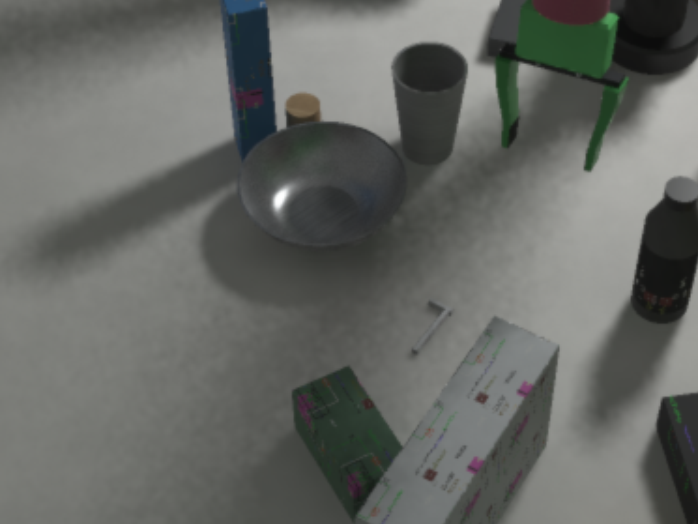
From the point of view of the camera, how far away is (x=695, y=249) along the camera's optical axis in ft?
4.55

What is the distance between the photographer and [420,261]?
59.62 inches

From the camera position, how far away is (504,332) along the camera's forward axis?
1.27 metres

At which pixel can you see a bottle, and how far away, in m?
[668,253], 1.385 m

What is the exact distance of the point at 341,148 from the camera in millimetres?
1577

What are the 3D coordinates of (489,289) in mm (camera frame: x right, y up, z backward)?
(132, -25, -1490)

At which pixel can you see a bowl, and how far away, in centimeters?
(322,186), 157.4 centimeters

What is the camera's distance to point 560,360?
1435mm

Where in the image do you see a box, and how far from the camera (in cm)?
(247, 62), 149.4 cm

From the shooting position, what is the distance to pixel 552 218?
1.55m

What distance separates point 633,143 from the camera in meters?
1.61

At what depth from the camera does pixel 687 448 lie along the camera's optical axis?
4.322 feet

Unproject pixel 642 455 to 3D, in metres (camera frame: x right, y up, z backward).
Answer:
(0.254, -0.168, -1.367)
